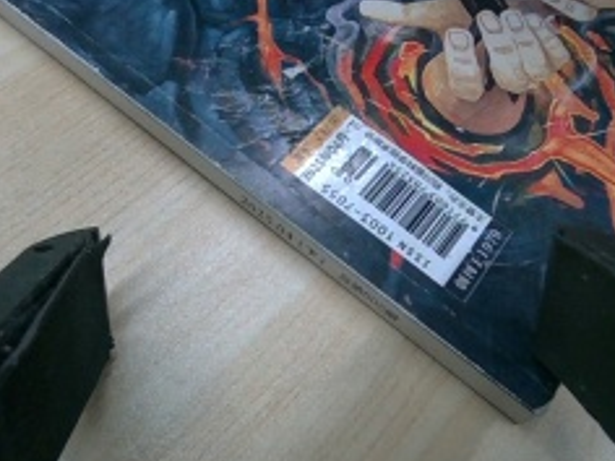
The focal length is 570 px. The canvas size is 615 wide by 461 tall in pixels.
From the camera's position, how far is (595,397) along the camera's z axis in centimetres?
7.9

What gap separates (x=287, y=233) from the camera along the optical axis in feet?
0.368

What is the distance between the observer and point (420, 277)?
0.108 m

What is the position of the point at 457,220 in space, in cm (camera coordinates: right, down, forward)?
(2.6, -0.2, 10.1)

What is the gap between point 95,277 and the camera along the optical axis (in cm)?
8.3

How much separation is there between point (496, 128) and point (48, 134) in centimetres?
9.3

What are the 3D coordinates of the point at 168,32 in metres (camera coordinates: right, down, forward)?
(-0.032, -0.045, 0.126)

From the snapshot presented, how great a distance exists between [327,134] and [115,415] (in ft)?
0.221

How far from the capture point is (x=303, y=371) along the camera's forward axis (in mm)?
104

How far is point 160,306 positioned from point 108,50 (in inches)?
2.32

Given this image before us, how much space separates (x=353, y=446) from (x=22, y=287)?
0.200 ft

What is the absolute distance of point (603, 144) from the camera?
0.120m

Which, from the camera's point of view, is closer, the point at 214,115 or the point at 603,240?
the point at 603,240

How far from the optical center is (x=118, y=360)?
0.327 ft

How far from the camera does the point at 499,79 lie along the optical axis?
12.3cm

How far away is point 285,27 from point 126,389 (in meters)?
0.085

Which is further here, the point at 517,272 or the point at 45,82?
the point at 45,82

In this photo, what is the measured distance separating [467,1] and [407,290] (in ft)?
0.262

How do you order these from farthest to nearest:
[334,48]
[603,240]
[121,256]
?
1. [334,48]
2. [121,256]
3. [603,240]

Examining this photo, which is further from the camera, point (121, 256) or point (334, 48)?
point (334, 48)

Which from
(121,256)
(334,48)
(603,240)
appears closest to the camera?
(603,240)

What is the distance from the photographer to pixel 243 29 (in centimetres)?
12.7

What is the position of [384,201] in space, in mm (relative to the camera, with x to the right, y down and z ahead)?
(15, -6, 109)
